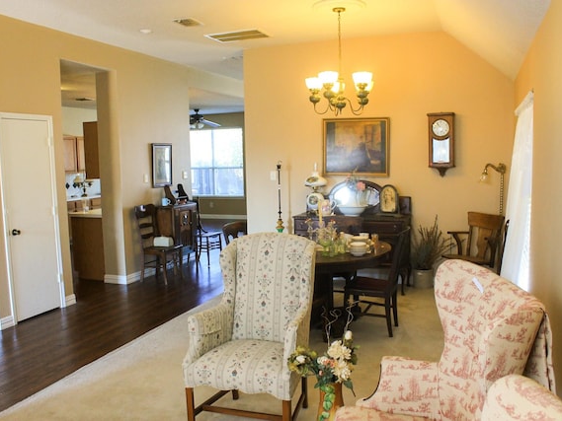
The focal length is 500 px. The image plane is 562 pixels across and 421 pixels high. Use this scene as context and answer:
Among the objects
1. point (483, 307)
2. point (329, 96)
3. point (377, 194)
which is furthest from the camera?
point (377, 194)

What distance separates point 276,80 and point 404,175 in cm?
195

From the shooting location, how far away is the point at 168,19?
4.88 metres

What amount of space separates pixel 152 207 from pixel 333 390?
4.86m

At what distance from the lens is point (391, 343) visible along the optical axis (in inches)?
159

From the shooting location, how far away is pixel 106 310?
205 inches

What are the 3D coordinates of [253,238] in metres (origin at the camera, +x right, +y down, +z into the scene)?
(-0.17, 0.17, 3.17)

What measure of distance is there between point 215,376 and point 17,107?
3.55 meters

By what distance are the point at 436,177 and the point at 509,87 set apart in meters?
1.21

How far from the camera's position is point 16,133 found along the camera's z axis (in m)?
4.77

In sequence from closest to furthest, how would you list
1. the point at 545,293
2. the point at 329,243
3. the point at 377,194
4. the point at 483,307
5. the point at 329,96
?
1. the point at 483,307
2. the point at 545,293
3. the point at 329,243
4. the point at 329,96
5. the point at 377,194

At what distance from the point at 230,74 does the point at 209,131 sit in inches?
191

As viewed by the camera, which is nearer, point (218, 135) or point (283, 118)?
point (283, 118)

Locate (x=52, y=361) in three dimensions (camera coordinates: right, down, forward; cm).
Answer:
(-176, 117, 388)

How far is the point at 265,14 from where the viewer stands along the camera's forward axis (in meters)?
4.74

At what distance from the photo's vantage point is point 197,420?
9.71ft

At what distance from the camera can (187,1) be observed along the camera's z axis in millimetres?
4323

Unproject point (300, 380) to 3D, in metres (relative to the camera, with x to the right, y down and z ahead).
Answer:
(0.12, 1.04, 3.06)

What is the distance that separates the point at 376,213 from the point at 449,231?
840mm

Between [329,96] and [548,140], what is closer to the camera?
[548,140]

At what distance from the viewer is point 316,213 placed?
5.86 metres

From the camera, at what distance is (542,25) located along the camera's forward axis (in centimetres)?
285

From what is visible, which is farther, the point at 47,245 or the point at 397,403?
the point at 47,245
